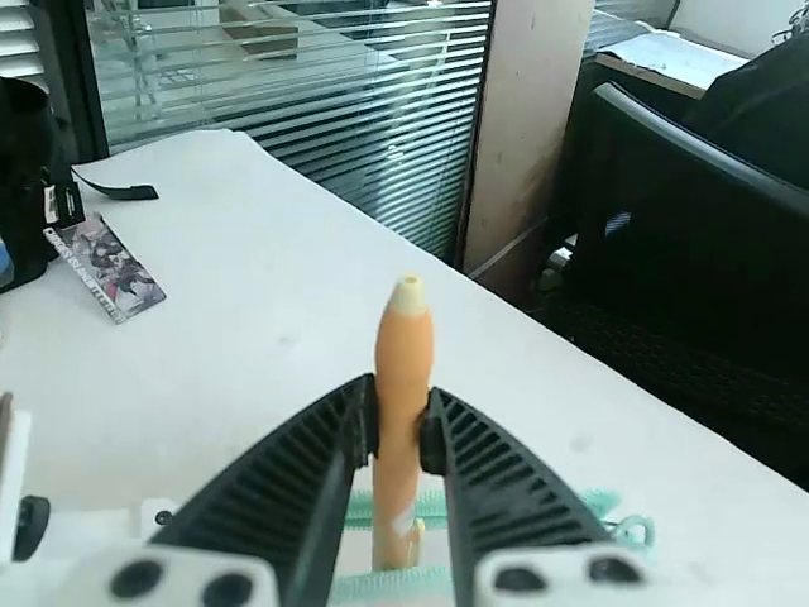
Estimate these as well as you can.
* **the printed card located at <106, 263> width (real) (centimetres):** 4.7
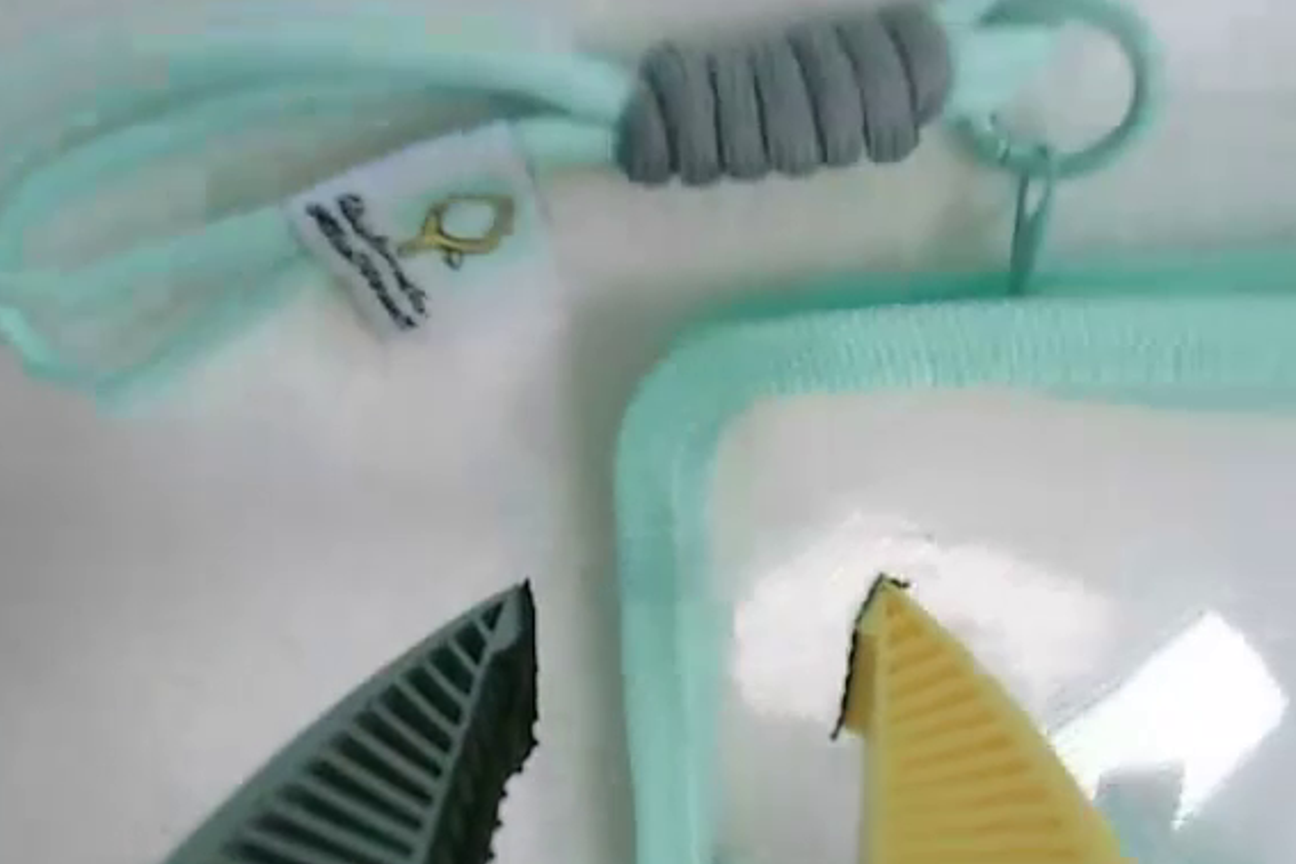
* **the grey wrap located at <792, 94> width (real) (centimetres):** 1.9
